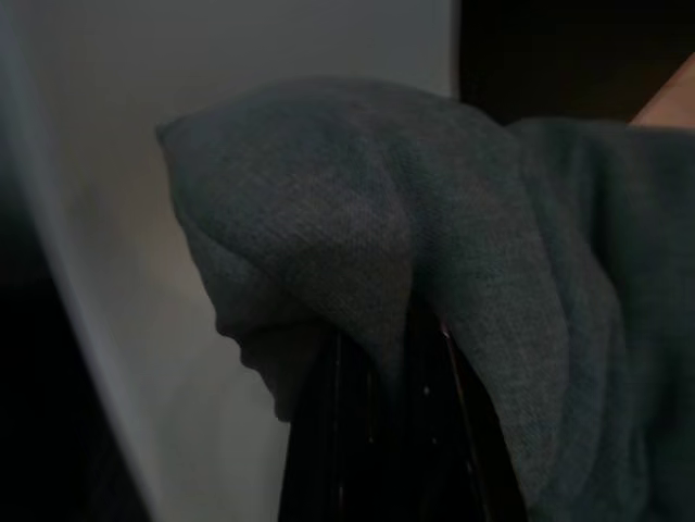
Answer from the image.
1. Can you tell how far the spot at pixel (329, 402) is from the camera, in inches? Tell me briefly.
In this image, the depth of the spot at pixel (329, 402) is roughly 2.9 in.
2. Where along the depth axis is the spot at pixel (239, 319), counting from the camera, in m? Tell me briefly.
The z-distance from the camera to the spot at pixel (239, 319) is 0.096 m.
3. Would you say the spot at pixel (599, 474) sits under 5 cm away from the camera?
no
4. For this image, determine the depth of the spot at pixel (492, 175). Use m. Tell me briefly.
The spot at pixel (492, 175) has a depth from the camera of 0.112 m.
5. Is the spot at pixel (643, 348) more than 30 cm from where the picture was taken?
no
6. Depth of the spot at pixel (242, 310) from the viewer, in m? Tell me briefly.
From where the picture was taken, the spot at pixel (242, 310) is about 0.094 m away.
